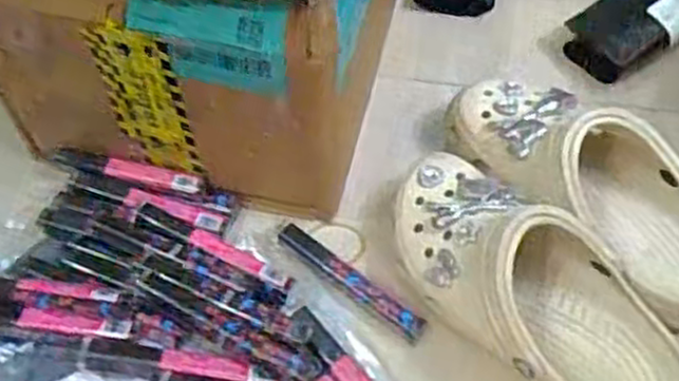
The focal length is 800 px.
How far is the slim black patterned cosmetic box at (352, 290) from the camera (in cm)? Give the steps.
Endpoints: (280, 229), (421, 334)
Real size ≈ 12.4 cm
Size in the image = √((421 − 280)² + (334 − 229)²) = 176 px
Distance from the camera = focal length × real size ÷ size in the image = 800 × 12.4 ÷ 176 = 56.4 cm
